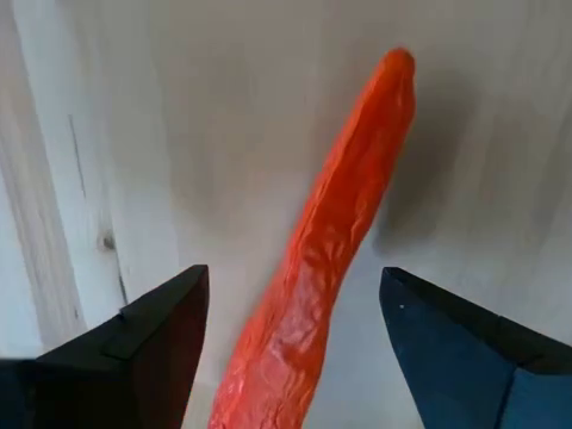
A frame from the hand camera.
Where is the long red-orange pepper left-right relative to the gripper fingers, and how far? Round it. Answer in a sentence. The lateral move that lines the hand up with the long red-orange pepper is 1 centimeter left.
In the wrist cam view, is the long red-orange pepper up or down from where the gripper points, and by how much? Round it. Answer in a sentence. The gripper's vertical error to the long red-orange pepper, expressed in its own frame, is 3 centimeters down.
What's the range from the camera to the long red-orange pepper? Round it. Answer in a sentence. The long red-orange pepper sits 11 centimeters from the camera.
